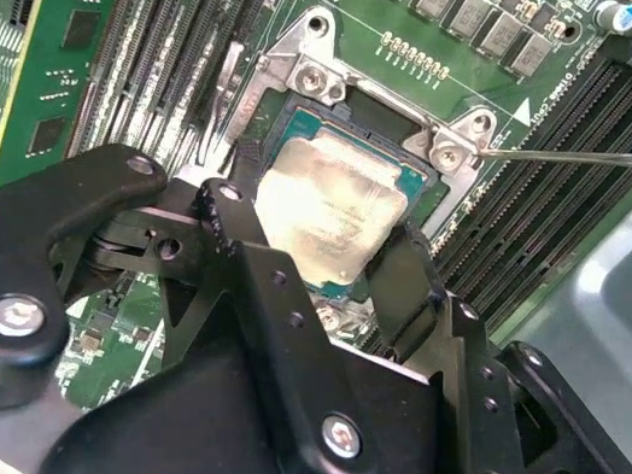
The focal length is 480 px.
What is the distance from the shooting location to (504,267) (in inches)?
6.61

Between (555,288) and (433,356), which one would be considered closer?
(433,356)

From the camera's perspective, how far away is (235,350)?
75 millimetres

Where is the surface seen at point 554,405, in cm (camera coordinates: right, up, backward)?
(5.0, -3.5, -10.2)

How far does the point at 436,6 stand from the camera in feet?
0.397

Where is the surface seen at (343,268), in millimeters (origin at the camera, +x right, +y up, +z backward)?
(9, -10, -155)

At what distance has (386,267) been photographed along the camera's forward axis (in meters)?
0.145

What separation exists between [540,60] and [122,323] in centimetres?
16.2

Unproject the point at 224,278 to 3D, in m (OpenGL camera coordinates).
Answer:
(-0.017, -0.008, -0.091)

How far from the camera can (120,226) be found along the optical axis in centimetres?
9.4

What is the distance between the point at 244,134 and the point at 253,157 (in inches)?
0.45

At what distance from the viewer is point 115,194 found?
8.9cm

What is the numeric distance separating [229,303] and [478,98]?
0.318ft

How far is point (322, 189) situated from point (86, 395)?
136mm

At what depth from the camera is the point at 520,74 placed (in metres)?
0.134

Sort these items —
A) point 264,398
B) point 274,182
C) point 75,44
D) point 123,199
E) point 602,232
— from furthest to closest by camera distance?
point 602,232 > point 274,182 > point 75,44 > point 123,199 > point 264,398

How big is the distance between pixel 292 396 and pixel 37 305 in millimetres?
35

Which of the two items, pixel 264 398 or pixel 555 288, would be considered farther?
pixel 555 288

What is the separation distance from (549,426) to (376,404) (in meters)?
0.044

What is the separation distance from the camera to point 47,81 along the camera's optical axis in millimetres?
110

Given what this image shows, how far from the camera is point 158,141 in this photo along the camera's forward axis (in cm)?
14.1

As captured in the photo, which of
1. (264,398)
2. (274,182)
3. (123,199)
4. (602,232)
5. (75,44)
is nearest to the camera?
(264,398)
